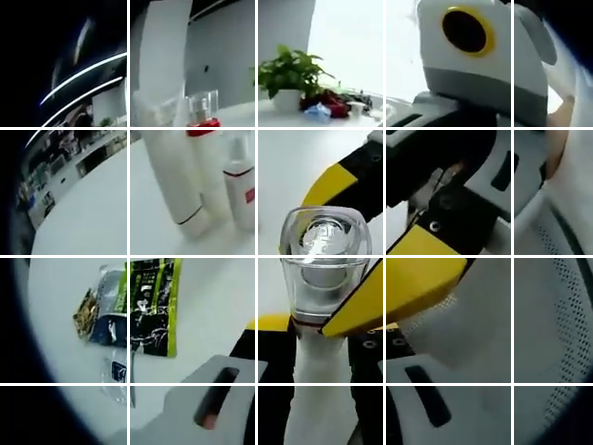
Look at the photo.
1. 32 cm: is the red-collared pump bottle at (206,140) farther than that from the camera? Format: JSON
{"answer": false}
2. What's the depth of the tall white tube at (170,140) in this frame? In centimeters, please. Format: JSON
{"answer_cm": 14}
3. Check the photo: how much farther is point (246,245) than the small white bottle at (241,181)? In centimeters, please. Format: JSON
{"answer_cm": 4}
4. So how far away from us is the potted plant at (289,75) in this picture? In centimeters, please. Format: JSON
{"answer_cm": 65}
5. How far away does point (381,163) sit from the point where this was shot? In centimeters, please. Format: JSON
{"answer_cm": 8}
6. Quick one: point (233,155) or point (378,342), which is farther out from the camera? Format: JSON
{"answer": "point (233,155)"}
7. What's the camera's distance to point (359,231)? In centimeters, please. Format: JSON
{"answer_cm": 6}
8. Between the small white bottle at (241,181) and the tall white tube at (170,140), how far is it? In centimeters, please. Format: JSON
{"answer_cm": 9}
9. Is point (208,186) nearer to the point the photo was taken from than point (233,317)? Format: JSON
{"answer": false}
